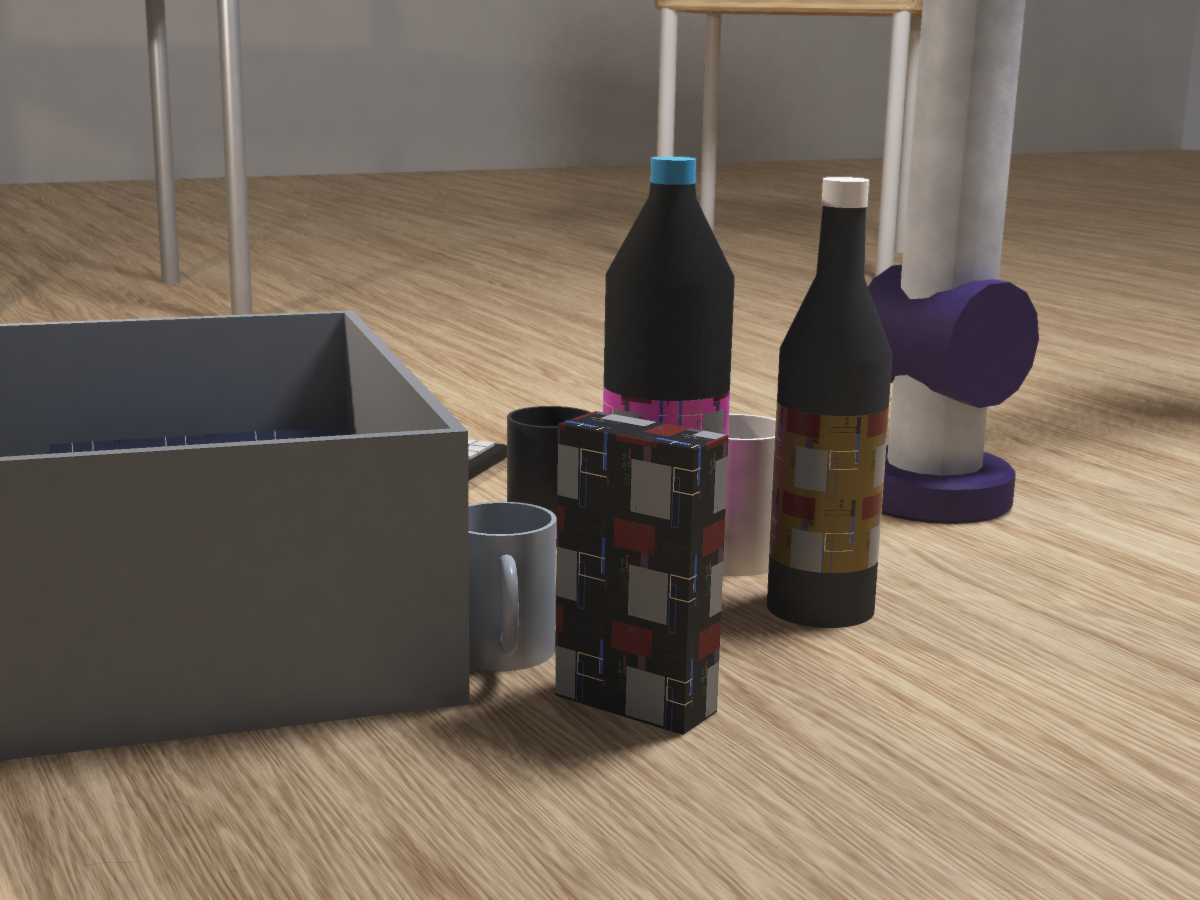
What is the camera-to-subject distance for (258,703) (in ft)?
2.866

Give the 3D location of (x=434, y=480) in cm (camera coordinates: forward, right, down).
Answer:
(87.2, -9.5, 1.7)

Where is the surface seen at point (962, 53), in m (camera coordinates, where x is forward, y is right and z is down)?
(1.202, 0.286, -0.313)

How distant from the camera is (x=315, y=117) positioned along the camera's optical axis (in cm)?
416.3

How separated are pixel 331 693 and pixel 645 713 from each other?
184 millimetres

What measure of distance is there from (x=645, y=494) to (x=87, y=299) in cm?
160.1

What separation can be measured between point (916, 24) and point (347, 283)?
1.158 m

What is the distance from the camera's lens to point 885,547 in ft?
3.978

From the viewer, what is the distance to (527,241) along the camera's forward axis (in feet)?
9.655

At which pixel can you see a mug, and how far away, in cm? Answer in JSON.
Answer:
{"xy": [511, 585], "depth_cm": 91.7}

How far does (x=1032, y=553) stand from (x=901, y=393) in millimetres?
180

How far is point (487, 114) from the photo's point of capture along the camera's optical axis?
4412 mm

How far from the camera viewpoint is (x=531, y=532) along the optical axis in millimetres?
947

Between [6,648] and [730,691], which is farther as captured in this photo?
[730,691]

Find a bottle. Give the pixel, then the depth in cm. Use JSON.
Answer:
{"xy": [831, 432], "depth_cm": 100.8}

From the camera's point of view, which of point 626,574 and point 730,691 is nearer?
point 626,574

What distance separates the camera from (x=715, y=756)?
0.856 m

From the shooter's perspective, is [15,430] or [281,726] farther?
[15,430]

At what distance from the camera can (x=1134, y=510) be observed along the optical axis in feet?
4.332
